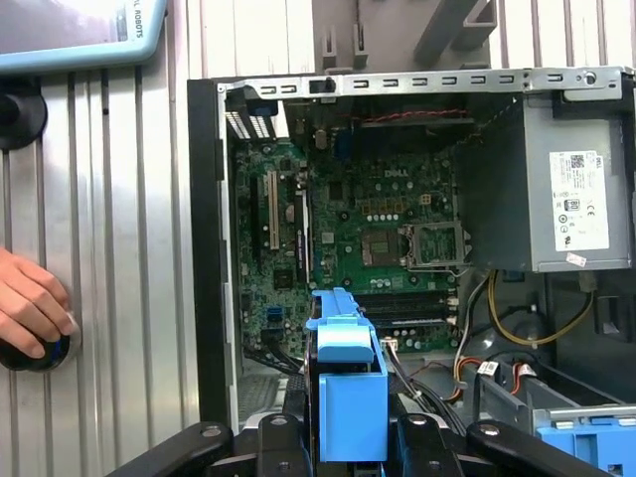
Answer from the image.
[request] Please report the distance between the lens and pixel (310, 300). Give it in m.
[reply] Approximately 0.442 m.
[request] Report the depth value at pixel (39, 127). Give it in m.
[reply] 0.461 m or so.
[request] What's the range from the camera to pixel (82, 119)? Give it in m.
[reply] 0.465 m from the camera.
[request] How far off is pixel (80, 279) from whoever took this picture? Give it in m.
[reply] 0.461 m from the camera.
[request] Work out how far pixel (53, 327) is from the camera's viewpoint. Give it in m.
[reply] Around 0.413 m.
[request] Tell me the distance from the viewpoint to pixel (432, 241). Give it in m.
[reply] Maybe 0.439 m.
